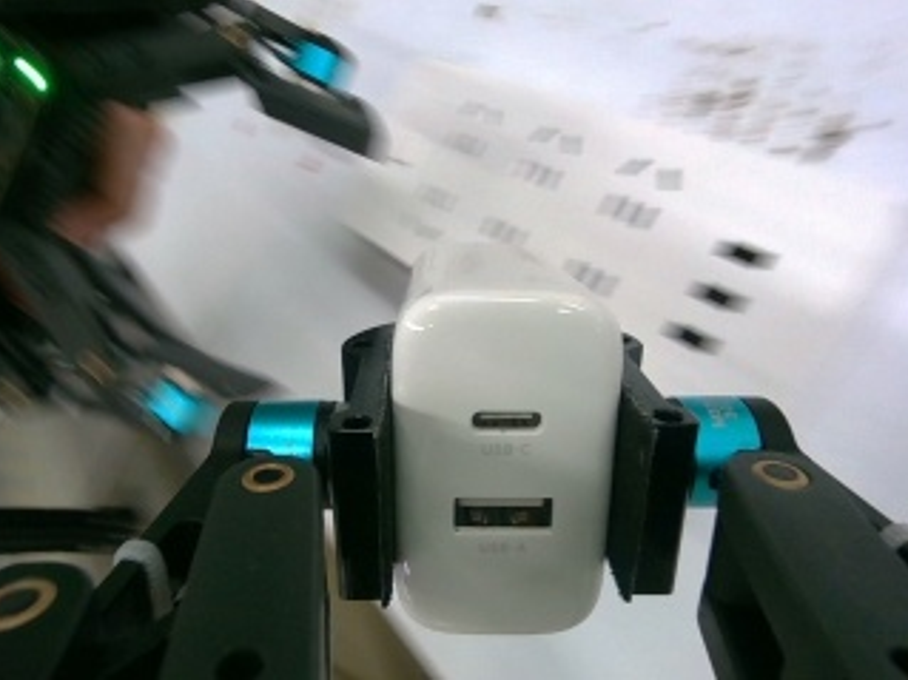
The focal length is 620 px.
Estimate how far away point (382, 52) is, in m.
0.357
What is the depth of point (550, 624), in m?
0.093
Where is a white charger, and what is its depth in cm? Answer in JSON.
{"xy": [508, 345], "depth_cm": 8.2}
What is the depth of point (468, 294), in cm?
8.2
